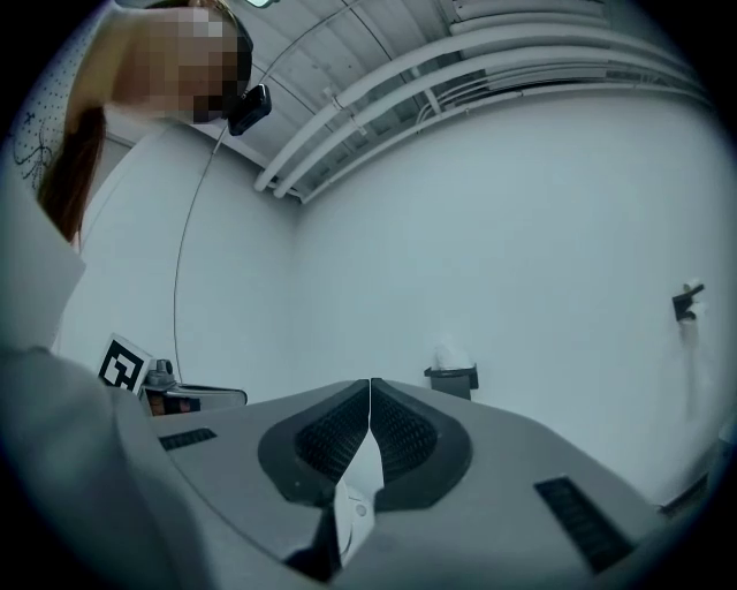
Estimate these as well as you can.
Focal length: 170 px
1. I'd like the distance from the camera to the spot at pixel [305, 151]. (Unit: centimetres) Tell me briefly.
Looking through the camera, the spot at pixel [305, 151] is about 130.4 centimetres away.
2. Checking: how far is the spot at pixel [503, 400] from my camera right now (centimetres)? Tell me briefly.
The spot at pixel [503, 400] appears at a camera distance of 47.2 centimetres.
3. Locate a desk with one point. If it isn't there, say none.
none
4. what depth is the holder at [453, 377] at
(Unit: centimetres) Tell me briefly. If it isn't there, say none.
The camera sees the holder at [453, 377] at a depth of 51.1 centimetres.
